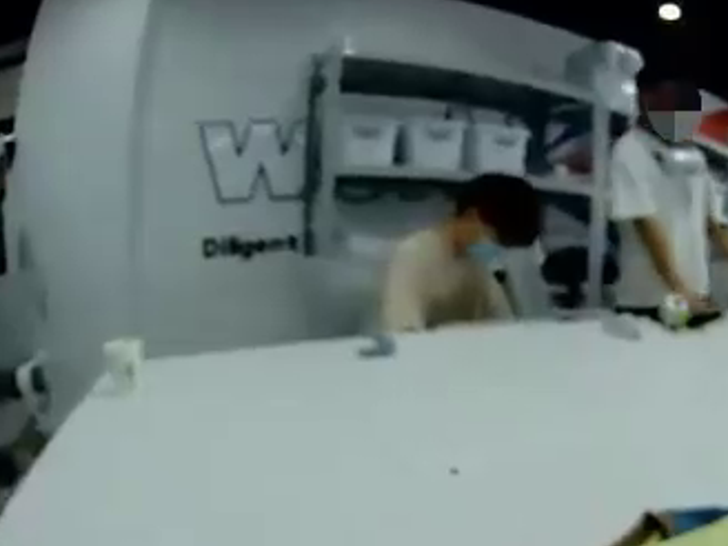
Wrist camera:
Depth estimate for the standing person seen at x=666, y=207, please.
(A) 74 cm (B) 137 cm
B

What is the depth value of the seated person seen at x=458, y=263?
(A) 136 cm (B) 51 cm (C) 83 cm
A

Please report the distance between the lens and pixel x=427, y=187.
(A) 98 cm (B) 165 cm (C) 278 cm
C

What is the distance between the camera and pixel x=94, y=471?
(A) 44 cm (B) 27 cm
A

